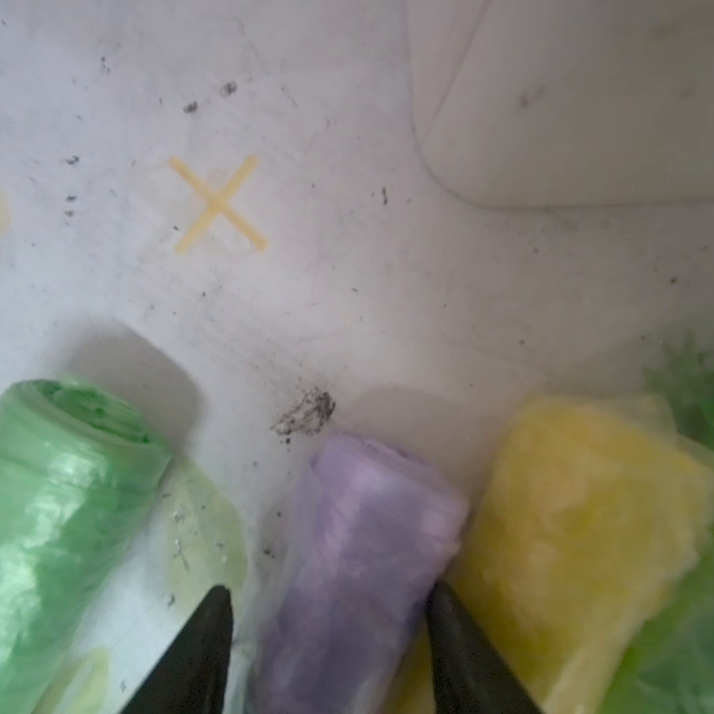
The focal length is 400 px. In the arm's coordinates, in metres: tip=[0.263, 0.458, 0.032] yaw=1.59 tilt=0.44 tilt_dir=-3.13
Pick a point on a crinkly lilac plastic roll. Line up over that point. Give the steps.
Crinkly lilac plastic roll: at (359, 542)
Spot straight below the gripper: (330, 601)
Gap right in the picture: about 0.005 m
Gap up in the picture: about 0.019 m
Picture right, in the arm's axes = (cos(yaw), sin(yaw)) = (cos(1.59), sin(1.59)) = (-0.019, 1.000)
Picture up, in the arm's axes = (-sin(yaw), cos(yaw)) = (-1.000, -0.019)
Move = gap right * picture right + gap up * picture up = 0.005 * (-0.019, 1.000) + 0.019 * (-1.000, -0.019) = (-0.019, 0.005) m
Goal = tip + move = (0.263, 0.458) + (-0.019, 0.005) = (0.244, 0.463) m
Distance to move = sqrt((-0.019)^2 + 0.005^2) = 0.01965 m
Lined up before moving (within 0.02 m)? 0.01965 < 0.02, so yes
